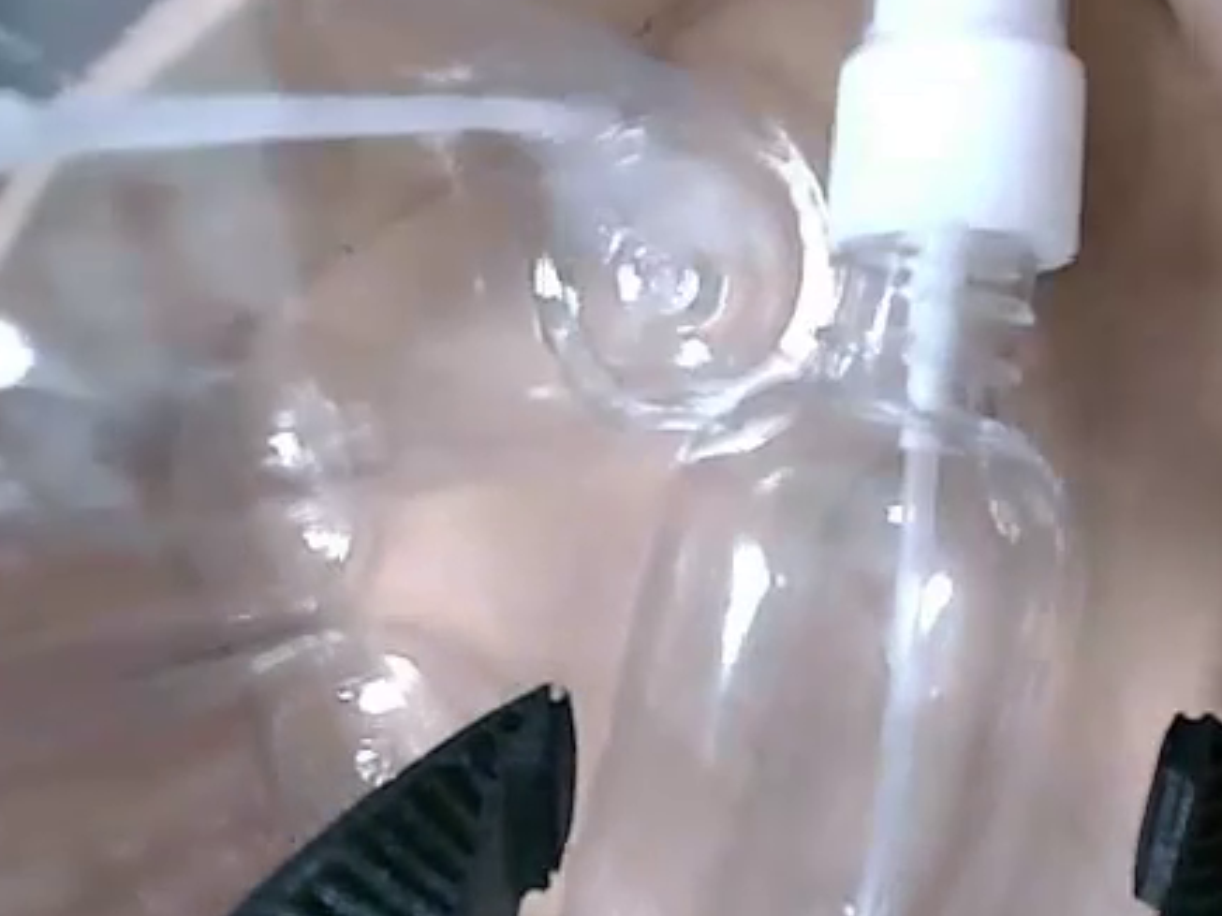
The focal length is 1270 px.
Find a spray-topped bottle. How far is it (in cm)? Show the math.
Pixel: (832, 768)
Opposite edges: (662, 540), (1051, 638)
Size in the image = sqrt((1051 - 662)^2 + (638 - 540)^2) = 401 px
True size: about 4.9 cm
Distance from the camera = focal length * true size / size in the image = 1270 * 4.9 / 401 = 15.5 cm
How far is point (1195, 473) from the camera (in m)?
0.133
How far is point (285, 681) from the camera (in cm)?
19.3
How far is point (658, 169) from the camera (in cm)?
15.3
